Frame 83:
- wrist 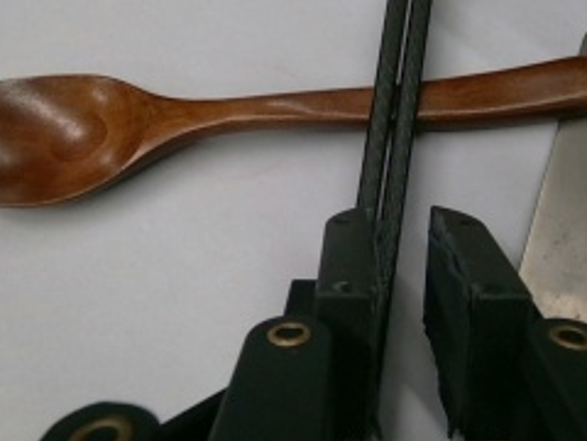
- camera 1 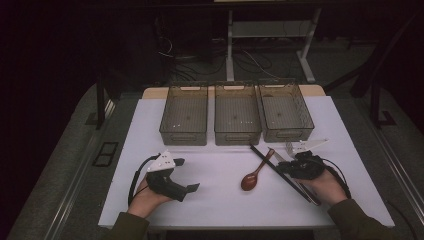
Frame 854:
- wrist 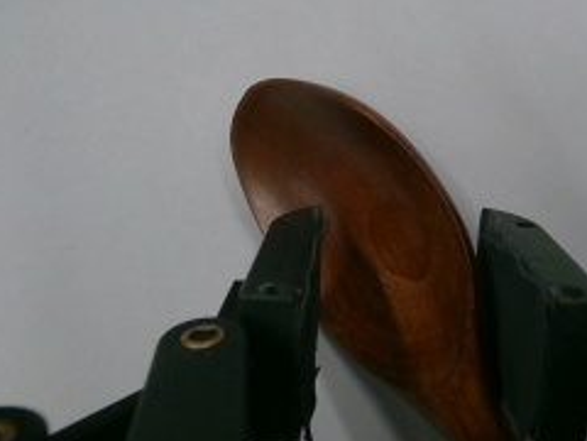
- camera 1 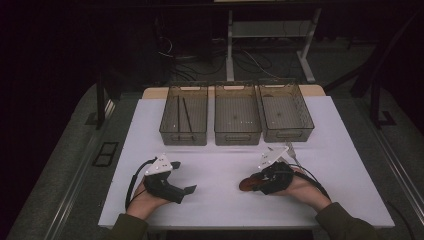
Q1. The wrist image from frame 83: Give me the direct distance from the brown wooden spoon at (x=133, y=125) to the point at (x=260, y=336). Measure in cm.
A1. 9.3

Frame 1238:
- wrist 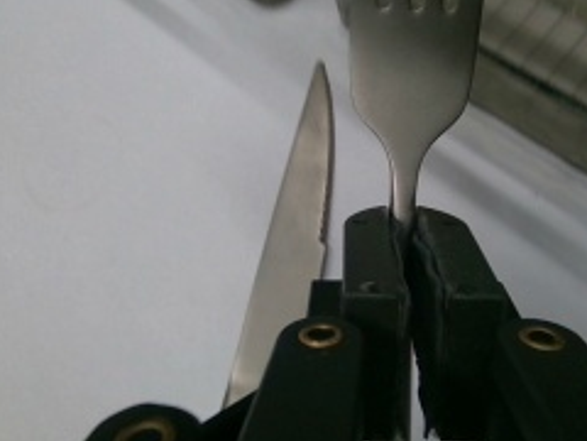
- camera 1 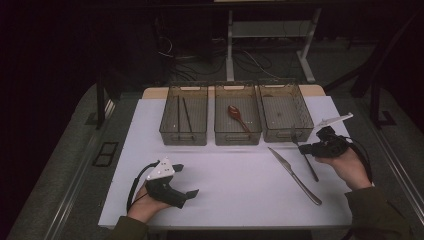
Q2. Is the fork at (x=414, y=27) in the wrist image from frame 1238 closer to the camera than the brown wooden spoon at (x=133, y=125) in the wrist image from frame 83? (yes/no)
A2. yes

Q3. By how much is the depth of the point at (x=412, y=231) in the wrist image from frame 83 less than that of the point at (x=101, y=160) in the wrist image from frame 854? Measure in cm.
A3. 2.3

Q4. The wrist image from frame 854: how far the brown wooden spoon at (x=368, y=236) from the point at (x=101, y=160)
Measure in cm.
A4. 7.8

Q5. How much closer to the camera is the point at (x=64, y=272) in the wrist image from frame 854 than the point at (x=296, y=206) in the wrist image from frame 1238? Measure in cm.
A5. 5.2

